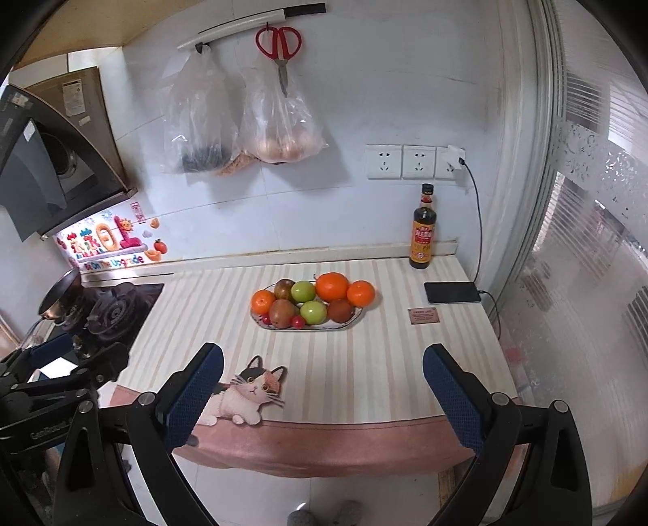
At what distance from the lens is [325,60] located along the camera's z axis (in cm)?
38.8

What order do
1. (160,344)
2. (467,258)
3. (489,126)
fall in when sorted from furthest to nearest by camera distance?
(467,258)
(160,344)
(489,126)

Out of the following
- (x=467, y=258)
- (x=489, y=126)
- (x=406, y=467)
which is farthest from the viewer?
(x=467, y=258)

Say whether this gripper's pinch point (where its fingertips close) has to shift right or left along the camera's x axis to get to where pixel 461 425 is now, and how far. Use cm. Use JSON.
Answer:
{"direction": "right", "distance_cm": 5.1}

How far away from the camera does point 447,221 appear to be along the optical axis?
25.67 inches

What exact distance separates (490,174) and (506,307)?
0.377 meters

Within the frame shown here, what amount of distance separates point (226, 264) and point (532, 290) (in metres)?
0.896

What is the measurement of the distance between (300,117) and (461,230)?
559 millimetres

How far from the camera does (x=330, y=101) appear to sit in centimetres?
45.7

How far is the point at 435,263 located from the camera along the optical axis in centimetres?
69.4

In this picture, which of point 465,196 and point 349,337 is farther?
point 465,196

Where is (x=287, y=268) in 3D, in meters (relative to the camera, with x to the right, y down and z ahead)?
(-0.106, -0.018, 0.747)

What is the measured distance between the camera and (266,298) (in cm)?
58.2

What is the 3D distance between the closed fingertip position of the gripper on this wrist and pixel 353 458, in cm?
35.6

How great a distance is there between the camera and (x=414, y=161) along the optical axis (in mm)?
539

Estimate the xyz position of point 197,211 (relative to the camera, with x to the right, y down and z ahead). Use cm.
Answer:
(-36.8, -18.7, 65.3)

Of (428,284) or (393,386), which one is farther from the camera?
(428,284)

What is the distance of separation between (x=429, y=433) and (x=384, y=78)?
71.9 cm

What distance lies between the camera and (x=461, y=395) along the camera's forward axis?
75 millimetres

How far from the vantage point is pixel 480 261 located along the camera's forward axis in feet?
1.979

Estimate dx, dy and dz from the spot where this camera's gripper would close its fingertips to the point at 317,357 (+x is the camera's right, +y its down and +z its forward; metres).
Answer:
(-0.012, 0.139, 0.384)

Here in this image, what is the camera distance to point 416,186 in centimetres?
58.9

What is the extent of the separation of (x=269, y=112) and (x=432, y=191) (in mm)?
414

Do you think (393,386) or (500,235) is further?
(500,235)

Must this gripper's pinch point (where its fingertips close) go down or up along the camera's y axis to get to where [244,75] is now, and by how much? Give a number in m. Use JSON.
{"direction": "up", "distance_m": 0.431}

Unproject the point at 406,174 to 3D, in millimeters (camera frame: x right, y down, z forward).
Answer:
(209, -251, 568)

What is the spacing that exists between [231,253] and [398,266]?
512 millimetres
